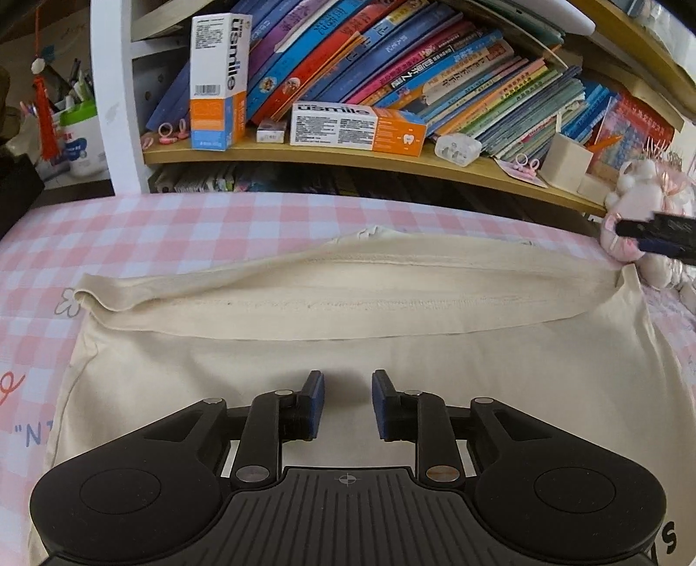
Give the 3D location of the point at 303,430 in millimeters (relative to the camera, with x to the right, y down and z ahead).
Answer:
(-14, 41, 98)

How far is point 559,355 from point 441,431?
0.551ft

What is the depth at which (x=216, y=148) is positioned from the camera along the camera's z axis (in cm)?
28.2

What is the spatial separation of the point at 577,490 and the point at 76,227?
15.69 inches

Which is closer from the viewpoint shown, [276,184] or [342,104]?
[342,104]

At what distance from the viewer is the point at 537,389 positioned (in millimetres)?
173

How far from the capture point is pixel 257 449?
70 mm

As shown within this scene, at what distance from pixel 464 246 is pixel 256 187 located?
10.29 inches

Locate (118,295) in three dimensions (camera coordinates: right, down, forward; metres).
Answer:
(-0.140, -0.003, 0.162)

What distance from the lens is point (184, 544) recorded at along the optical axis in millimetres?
38

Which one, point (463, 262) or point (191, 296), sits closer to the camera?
point (191, 296)

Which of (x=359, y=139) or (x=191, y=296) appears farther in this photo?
(x=359, y=139)

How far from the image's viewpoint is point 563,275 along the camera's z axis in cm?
24.7

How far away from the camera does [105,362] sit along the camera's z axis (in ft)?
0.47

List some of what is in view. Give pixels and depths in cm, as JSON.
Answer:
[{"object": "crowded bookshelf", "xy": [348, 160], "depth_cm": 31.7}]

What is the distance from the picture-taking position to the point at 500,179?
0.34 meters

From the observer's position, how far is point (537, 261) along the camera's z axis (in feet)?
0.80

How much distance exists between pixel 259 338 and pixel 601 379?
238 millimetres
